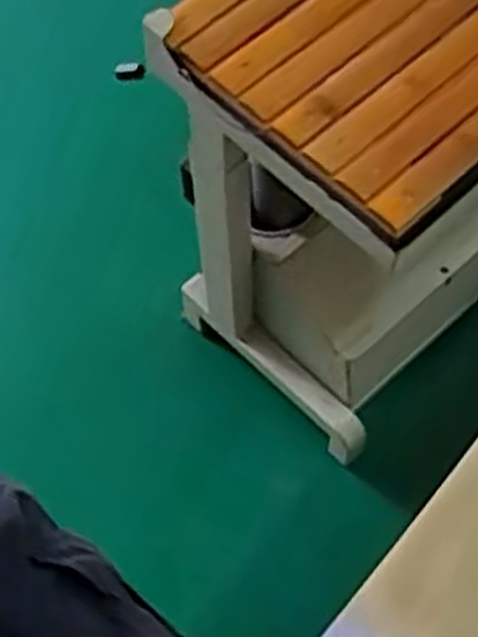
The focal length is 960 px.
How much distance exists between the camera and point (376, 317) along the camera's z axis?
1031 mm

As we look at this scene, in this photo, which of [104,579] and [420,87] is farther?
[420,87]

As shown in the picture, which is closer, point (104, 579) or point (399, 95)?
point (104, 579)

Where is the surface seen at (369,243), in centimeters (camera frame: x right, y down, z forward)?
(10.1, -5.7, 74.3)

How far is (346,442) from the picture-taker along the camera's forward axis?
1114mm

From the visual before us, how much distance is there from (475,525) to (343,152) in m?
0.455

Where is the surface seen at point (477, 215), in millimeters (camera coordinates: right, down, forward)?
(256, -110, 1037)

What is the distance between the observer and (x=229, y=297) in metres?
1.088

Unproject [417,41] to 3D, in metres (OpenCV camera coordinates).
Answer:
(0.150, -0.231, 0.826)

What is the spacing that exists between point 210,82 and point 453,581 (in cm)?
54.0

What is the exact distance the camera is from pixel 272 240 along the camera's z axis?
1015mm

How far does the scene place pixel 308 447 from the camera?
114.8 cm

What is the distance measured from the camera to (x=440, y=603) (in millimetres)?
320

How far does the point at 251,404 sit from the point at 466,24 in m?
0.539

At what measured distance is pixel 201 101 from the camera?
798mm

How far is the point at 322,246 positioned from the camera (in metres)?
1.014

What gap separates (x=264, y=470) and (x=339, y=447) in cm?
11.9

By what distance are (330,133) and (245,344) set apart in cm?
41.6

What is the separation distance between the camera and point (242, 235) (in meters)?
0.980

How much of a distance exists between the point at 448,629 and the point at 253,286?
752 millimetres
